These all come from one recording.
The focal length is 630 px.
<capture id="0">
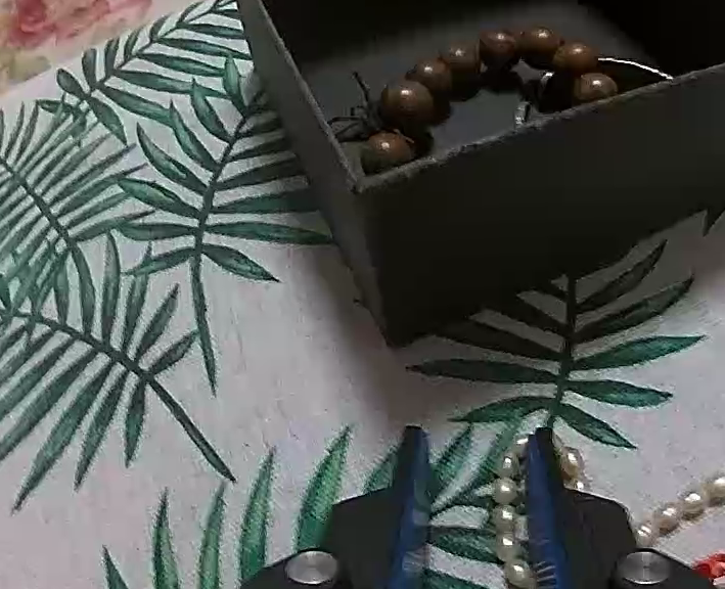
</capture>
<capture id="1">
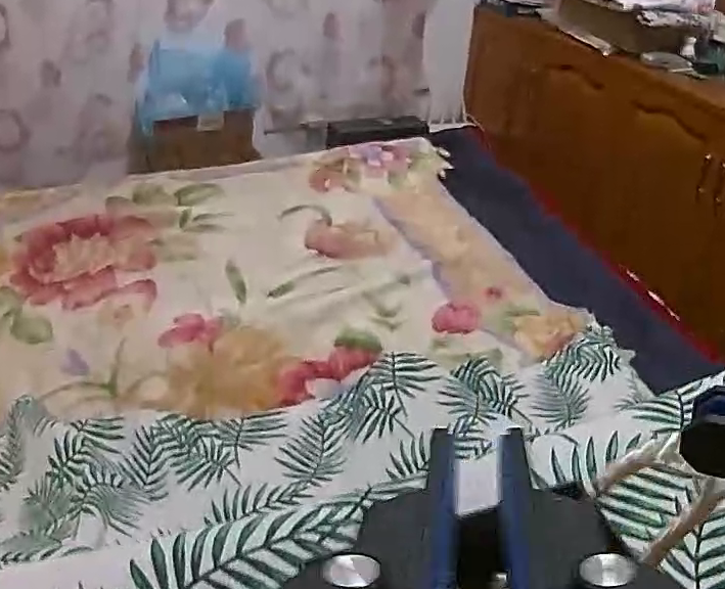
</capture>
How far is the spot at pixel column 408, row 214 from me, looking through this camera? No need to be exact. Approximately 1.19 meters
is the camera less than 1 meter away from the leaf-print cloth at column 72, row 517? Yes
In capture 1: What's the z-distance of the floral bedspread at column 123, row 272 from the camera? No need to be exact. Approximately 0.99 meters
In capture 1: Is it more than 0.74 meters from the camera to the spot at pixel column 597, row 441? No
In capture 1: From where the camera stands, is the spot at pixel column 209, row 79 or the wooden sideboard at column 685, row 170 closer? The wooden sideboard at column 685, row 170
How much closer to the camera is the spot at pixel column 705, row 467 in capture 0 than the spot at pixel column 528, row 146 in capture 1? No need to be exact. 1.84 meters
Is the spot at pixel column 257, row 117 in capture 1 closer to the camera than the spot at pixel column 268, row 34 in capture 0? No
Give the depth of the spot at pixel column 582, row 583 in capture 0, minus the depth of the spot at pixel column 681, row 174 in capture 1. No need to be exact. -1.32 meters
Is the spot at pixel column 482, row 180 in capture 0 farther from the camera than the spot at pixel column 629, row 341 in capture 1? No
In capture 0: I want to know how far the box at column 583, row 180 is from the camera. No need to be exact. Approximately 0.12 meters
